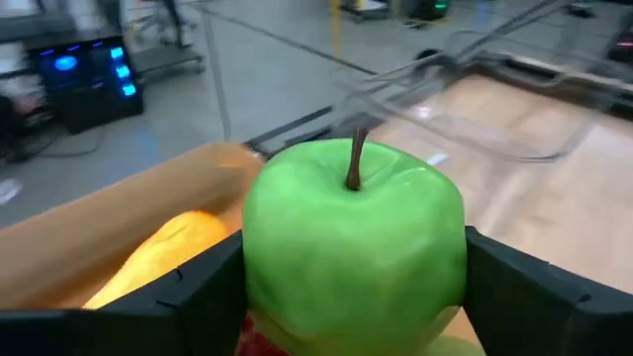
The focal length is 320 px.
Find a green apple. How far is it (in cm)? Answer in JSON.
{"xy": [354, 240], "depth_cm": 7.6}
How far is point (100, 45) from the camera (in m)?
1.741
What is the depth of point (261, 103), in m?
2.095
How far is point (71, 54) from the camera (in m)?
1.669
